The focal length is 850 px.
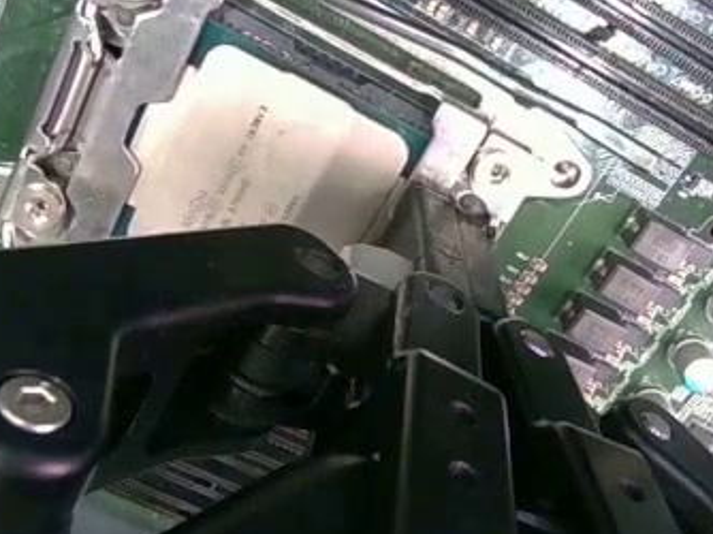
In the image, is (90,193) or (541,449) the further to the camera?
(90,193)

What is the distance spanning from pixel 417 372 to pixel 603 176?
76 mm

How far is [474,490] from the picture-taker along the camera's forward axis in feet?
0.274

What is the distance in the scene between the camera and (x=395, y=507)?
0.253ft

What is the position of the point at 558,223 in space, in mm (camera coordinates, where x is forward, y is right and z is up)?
(162, 39, 8)

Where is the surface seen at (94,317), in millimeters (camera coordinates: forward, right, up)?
(86, -26, -5)

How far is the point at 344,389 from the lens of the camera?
0.117 metres

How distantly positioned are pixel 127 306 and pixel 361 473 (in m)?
0.030

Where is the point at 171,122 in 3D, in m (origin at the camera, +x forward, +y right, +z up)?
(0.148, -0.032, 0.025)

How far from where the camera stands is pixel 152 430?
10.4cm

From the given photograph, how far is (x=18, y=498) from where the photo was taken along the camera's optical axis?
0.069 meters

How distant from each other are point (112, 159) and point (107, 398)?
0.273ft

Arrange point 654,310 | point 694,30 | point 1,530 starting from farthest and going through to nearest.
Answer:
point 654,310
point 694,30
point 1,530

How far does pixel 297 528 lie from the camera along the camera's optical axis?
7.9 cm

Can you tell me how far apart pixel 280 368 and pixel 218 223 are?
0.052 metres

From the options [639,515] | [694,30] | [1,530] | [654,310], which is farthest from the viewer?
[654,310]

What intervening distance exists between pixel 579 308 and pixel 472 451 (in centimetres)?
8.2

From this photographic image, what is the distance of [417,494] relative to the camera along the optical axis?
7.9 cm

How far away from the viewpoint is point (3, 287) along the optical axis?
8.3cm

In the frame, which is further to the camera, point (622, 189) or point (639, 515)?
point (622, 189)

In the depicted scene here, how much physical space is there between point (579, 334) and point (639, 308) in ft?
0.040

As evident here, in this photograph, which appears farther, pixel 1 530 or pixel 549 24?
pixel 549 24

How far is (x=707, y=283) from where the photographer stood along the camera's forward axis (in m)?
0.166
